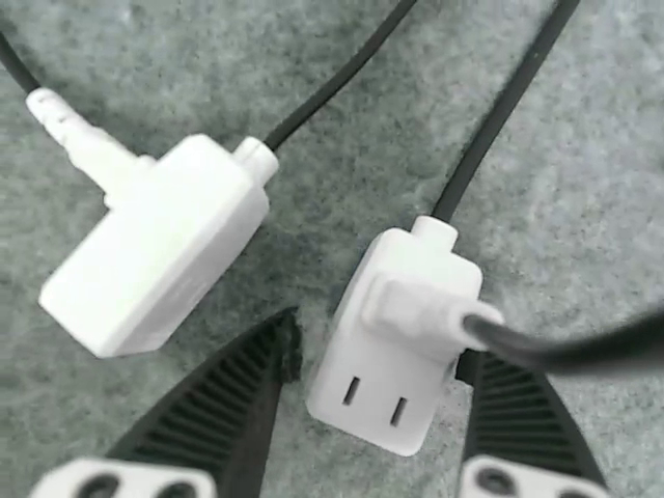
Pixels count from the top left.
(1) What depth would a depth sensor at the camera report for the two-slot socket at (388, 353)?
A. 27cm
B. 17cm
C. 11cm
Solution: C. 11cm
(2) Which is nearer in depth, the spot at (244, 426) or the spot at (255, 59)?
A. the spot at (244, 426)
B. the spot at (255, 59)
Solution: A. the spot at (244, 426)
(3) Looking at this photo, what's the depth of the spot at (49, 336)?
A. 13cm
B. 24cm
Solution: A. 13cm
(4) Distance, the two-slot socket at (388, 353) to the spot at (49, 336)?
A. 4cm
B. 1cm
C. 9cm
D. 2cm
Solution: C. 9cm
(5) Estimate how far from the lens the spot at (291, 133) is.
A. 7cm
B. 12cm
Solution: B. 12cm
